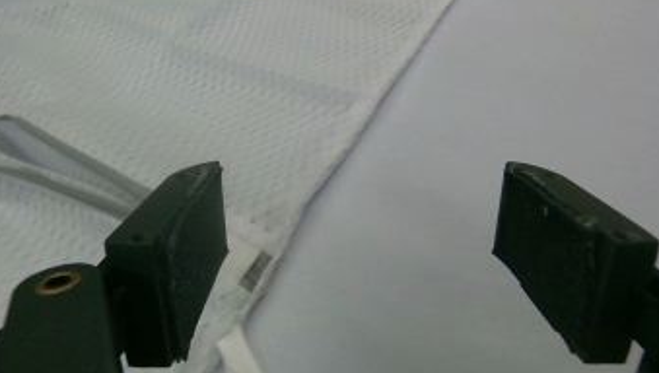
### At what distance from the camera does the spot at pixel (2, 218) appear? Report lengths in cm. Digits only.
19.9

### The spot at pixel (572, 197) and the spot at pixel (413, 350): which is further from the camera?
spot at pixel (413, 350)

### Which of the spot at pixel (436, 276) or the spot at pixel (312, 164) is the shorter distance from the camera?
spot at pixel (436, 276)

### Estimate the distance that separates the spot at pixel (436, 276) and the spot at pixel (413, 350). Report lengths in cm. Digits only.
2.9

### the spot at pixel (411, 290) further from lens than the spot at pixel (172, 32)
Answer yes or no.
No

